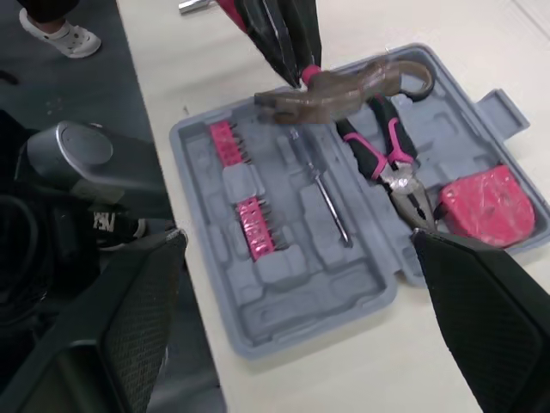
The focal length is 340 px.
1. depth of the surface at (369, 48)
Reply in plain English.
Seen from the camera, the surface at (369, 48) lies at a depth of 32.9 centimetres.
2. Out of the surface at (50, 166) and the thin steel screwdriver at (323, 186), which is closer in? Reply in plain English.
Between the surface at (50, 166) and the thin steel screwdriver at (323, 186), the one that comes first in depth is the thin steel screwdriver at (323, 186).
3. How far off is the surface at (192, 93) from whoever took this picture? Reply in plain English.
From the lens, the surface at (192, 93) is about 32.8 centimetres away.
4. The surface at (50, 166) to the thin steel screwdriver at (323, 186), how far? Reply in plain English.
The estimated distance from the thin steel screwdriver at (323, 186) to the surface at (50, 166) is 29.4 centimetres.
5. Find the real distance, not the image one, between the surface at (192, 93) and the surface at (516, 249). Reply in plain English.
distance from the surface at (192, 93) to the surface at (516, 249) is roughly 30.6 centimetres
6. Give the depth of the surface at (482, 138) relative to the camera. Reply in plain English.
The distance between the camera and the surface at (482, 138) comes out to 27.1 centimetres.
